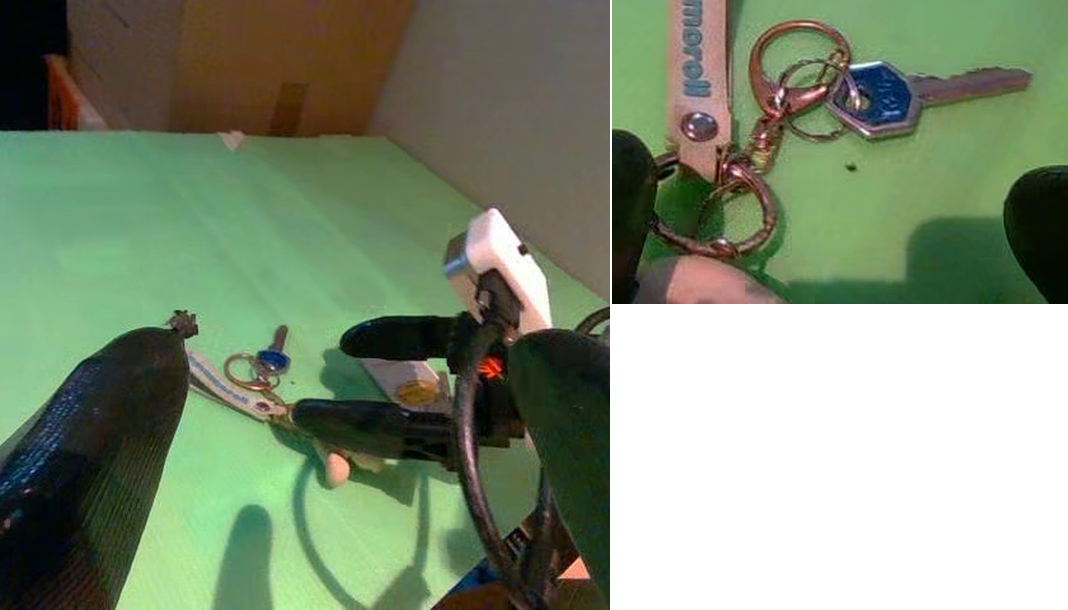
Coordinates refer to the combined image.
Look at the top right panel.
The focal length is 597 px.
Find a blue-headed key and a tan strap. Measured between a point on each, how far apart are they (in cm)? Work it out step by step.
Blue-headed key: pixel (909, 92), depth ≈ 12.8 cm
Tan strap: pixel (688, 24), depth ≈ 13.2 cm
Offset across the image ≈ 5.1 cm
Depth offset = 13.2 − 12.8 = 0.4 cm
Straight-line distance = √(offset across the image² + depth offset²) = √(5.1² + 0.4²) = 5.1 cm
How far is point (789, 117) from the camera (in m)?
0.128
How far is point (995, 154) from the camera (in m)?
0.126
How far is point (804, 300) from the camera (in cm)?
11.3
